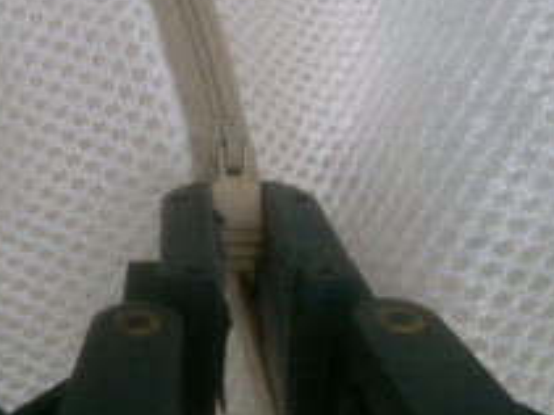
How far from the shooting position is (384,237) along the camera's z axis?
4.89 inches

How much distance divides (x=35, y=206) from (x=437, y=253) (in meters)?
0.082

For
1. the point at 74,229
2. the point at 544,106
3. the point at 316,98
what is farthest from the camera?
the point at 316,98

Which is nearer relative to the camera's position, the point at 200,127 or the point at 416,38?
the point at 200,127

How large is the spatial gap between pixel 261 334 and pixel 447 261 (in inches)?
1.91

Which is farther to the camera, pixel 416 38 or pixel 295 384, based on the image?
pixel 416 38

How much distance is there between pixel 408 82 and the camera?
0.136 metres

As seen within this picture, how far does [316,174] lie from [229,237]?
4.7cm

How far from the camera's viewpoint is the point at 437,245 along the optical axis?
127mm

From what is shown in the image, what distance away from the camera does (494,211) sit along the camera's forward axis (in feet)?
0.403

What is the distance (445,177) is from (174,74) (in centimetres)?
6.3

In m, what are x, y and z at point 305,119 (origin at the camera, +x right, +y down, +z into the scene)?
(0.006, -0.021, 0.140)

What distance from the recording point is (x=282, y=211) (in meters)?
0.088

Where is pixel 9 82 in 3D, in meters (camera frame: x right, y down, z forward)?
(-0.047, -0.022, 0.094)

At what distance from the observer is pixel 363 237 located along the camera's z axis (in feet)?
0.415

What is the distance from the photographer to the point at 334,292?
0.075 meters

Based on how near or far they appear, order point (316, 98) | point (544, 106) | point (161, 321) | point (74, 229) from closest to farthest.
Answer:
point (161, 321) → point (74, 229) → point (544, 106) → point (316, 98)

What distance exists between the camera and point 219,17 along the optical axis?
0.105 m

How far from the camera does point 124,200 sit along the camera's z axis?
3.68 inches

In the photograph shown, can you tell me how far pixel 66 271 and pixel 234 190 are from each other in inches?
1.24

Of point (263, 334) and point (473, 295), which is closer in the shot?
point (263, 334)

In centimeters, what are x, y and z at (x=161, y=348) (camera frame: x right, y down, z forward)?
(-1.3, 1.6, 6.3)
